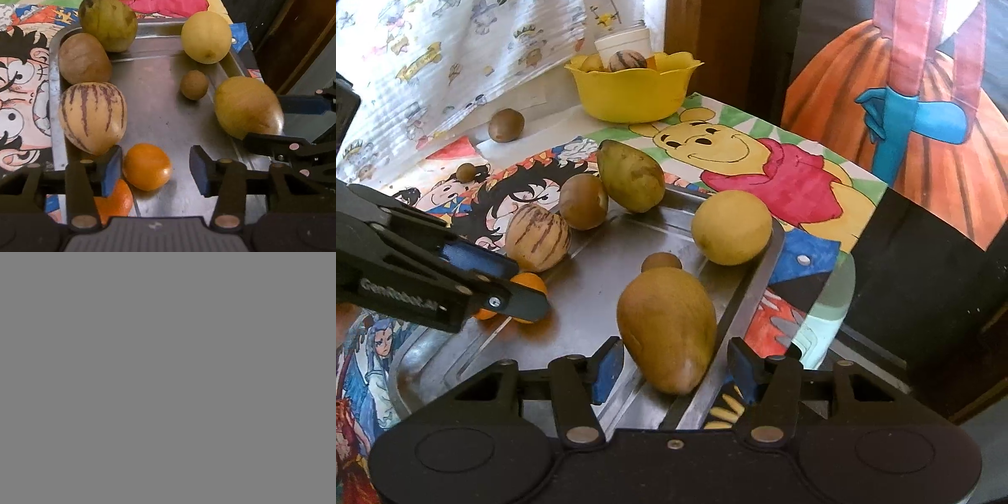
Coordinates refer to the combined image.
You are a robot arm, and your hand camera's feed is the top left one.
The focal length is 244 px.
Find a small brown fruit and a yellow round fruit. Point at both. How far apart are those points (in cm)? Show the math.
Small brown fruit: pixel (194, 85), depth ≈ 22.2 cm
Yellow round fruit: pixel (206, 36), depth ≈ 23.4 cm
Difference in the image plane ≈ 5.1 cm
Depth difference = 23.4 - 22.2 = 1.2 cm
Straight-line distance = √(difference in the image plane² + depth difference²) = √(5.1² + 1.2²) = 5.2 cm
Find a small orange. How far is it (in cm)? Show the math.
Pixel: (147, 167)
Edges: (129, 148), (163, 185)
Size in the image = √((163 - 129)² + (185 - 148)²) = 50 px
True size ≈ 3.5 cm
Depth = focal length · true size / size in the image = 244 · 3.5 / 50 = 17.1 cm
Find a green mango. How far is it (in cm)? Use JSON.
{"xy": [108, 23], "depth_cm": 20.7}
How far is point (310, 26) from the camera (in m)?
0.69
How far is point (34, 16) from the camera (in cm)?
26.2
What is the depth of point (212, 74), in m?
0.26
